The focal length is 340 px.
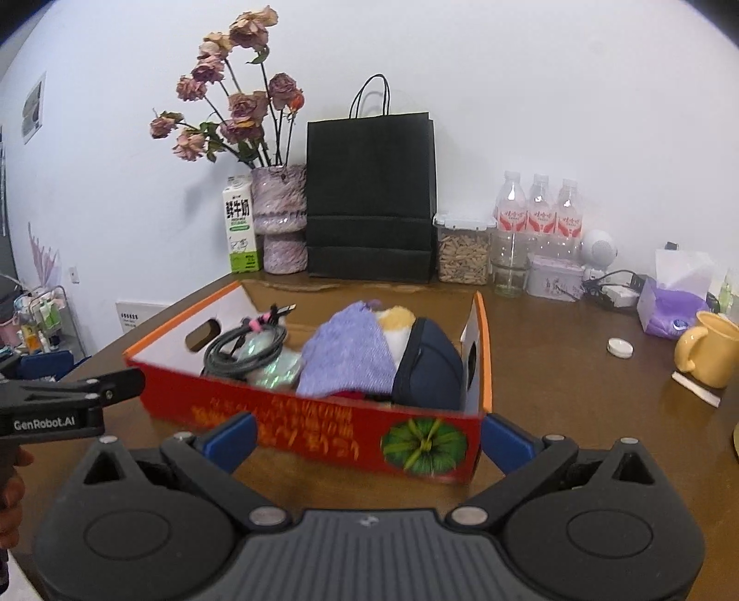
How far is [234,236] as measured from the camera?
0.75 metres

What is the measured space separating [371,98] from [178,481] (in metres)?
0.78

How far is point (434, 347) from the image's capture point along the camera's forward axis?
30.5 centimetres

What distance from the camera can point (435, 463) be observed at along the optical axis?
8.97 inches

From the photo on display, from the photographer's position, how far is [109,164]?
873mm

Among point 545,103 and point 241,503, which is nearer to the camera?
point 241,503

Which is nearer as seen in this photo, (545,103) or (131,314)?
(545,103)

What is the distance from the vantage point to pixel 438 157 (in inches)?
25.54

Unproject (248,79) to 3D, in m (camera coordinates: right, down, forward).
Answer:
(-0.312, -0.647, 0.655)

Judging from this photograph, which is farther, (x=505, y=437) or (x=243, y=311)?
(x=243, y=311)

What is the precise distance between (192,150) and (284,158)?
7.84 inches

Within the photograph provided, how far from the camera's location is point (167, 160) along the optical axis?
2.671 feet

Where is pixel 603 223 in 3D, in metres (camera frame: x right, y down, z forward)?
(0.505, -0.241, 0.596)

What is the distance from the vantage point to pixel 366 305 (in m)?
0.37

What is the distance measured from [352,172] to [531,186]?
36.6 centimetres

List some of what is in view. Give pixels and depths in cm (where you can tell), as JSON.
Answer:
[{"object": "coiled dark cable", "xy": [240, 347]}, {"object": "dark pouch", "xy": [430, 365], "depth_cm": 28.2}, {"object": "lilac cloth", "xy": [351, 352], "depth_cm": 29.2}, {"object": "tissue pack", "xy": [677, 296]}, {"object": "yellow mug", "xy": [707, 349]}, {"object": "white cap", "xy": [620, 348], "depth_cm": 38.8}]

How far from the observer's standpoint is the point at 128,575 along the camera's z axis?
32 millimetres

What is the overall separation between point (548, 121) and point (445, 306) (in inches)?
19.93
